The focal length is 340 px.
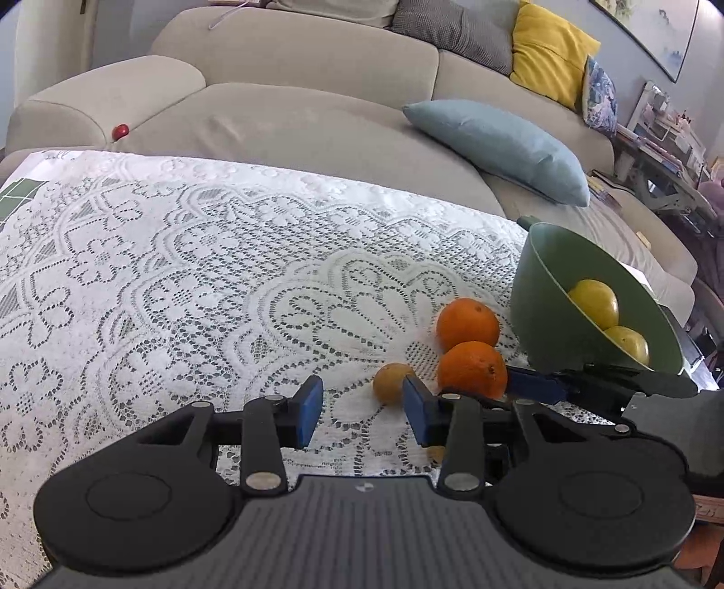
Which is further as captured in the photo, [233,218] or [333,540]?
[233,218]

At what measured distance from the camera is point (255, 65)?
0.842 metres

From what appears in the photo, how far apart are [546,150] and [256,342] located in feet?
2.301

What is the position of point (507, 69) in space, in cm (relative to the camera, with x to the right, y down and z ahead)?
(55.2, -89.3, 97.8)

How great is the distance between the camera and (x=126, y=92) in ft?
1.562

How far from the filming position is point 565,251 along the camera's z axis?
1.042ft

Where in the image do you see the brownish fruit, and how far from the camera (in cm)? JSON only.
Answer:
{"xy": [392, 383], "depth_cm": 19.4}

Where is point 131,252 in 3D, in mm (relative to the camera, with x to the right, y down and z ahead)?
(-195, -43, 233)

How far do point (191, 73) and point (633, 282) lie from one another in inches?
45.31

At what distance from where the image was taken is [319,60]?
2.869 feet

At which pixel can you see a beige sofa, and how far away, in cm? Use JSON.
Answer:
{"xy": [294, 109], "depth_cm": 60.0}

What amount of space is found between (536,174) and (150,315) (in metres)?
0.715

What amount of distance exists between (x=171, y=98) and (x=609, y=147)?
5.637 feet

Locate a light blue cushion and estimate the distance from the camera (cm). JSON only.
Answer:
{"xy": [498, 145], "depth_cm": 61.1}

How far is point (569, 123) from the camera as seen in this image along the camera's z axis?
107.8cm

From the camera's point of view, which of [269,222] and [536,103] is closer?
[269,222]

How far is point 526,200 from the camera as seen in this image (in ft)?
2.065

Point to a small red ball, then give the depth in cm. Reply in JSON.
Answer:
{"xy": [121, 132], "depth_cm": 43.7}

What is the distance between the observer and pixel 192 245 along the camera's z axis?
25.9 centimetres

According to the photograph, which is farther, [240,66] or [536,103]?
[536,103]

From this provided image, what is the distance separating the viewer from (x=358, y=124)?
60.5 cm
